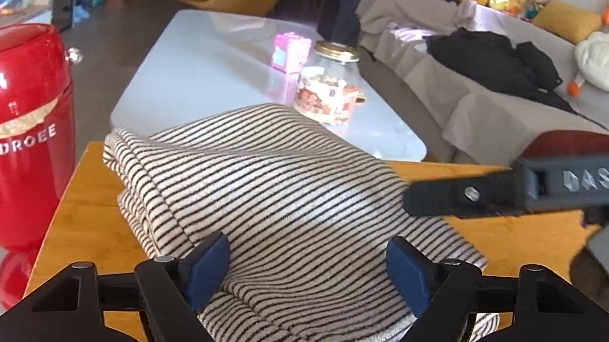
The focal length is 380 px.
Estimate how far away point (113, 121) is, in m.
0.553
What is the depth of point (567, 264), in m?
0.275
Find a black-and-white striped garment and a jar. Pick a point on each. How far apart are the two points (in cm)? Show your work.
Black-and-white striped garment: at (309, 212), depth ≈ 16.0 cm
Jar: at (328, 87), depth ≈ 67.1 cm
Offset across the image ≈ 14.9 cm
Depth offset = 67.1 − 16.0 = 51.1 cm
Total distance = √(offset across the image² + depth offset²) = √(14.9² + 51.1²) = 53.2 cm
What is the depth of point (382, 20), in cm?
203.8
